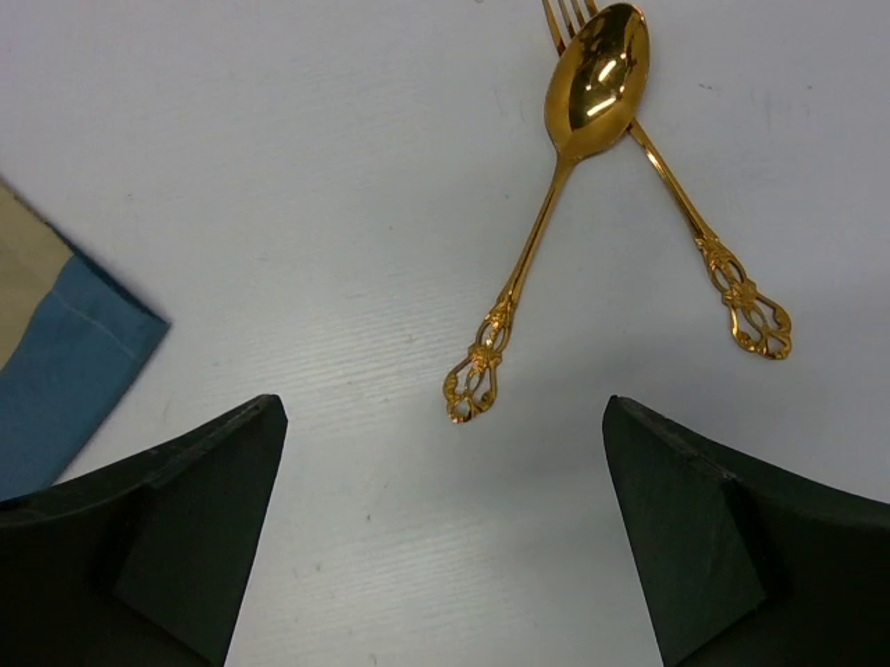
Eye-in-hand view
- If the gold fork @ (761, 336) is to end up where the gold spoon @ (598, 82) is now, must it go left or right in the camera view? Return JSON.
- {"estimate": "left"}
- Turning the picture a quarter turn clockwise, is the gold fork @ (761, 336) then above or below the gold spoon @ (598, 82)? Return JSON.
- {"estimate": "below"}
